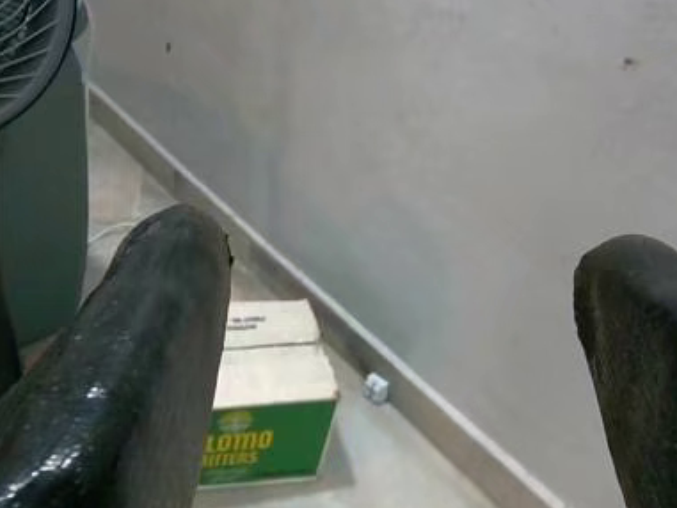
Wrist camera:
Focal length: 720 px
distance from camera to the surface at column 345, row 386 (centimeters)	117
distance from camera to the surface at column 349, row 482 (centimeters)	103
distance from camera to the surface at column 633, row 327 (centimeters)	8
